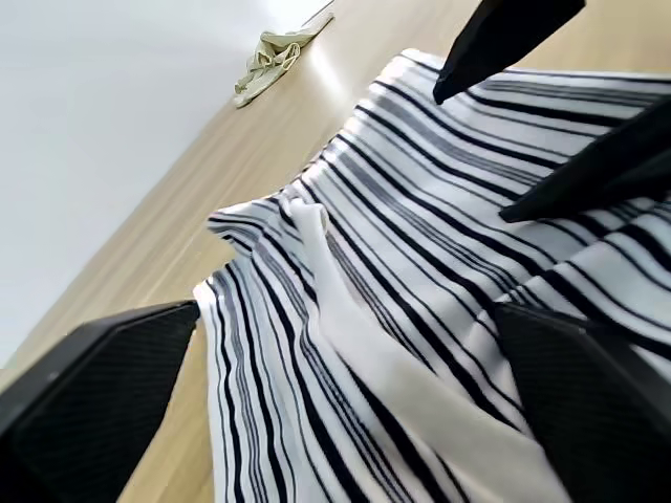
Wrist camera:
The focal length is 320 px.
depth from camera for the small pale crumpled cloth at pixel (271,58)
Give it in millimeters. Roughly 568 mm from the viewpoint.
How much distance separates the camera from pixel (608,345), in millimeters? 59 mm from the camera.
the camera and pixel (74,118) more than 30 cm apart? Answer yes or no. yes
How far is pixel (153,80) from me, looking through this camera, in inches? Maybe 22.9 in.
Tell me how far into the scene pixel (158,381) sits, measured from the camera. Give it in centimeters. The depth is 7.7 cm.
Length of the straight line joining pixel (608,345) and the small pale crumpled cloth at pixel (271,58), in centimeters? I'd say 67.0 cm.
